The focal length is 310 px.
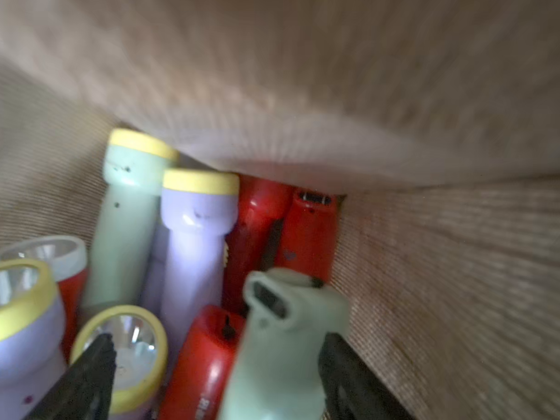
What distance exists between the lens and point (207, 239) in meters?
0.18

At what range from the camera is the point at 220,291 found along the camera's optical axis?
0.19 m

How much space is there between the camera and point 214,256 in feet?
0.59

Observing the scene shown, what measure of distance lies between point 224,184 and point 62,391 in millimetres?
122

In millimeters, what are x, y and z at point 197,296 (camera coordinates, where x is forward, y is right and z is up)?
(176, -48, -46)

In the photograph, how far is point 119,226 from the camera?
17.3 cm

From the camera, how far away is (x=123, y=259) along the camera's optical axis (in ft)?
0.57

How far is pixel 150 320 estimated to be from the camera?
0.527ft

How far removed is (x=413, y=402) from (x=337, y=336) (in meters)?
0.07

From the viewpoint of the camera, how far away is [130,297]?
17.9cm

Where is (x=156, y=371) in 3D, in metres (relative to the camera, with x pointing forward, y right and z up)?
(0.152, -0.062, -0.075)

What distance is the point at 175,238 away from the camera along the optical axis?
0.17 meters

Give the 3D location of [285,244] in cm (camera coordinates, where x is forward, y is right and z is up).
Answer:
(21.7, 0.1, -2.1)

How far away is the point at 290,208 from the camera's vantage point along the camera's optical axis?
0.22 meters
